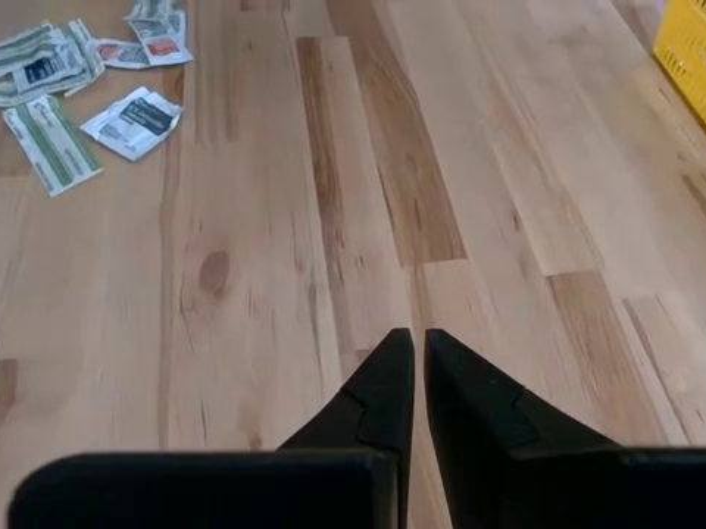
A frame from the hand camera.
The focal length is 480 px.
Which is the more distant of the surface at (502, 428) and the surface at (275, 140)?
The surface at (275, 140)
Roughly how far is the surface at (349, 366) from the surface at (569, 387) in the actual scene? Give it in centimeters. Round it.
12 centimetres
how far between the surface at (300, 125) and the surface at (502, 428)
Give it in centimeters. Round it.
32 centimetres
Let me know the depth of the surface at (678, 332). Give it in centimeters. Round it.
27 centimetres
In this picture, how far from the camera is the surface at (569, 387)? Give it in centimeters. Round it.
25 centimetres
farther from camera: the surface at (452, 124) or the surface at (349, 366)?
The surface at (452, 124)
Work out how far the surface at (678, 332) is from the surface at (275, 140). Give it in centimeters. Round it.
29 centimetres
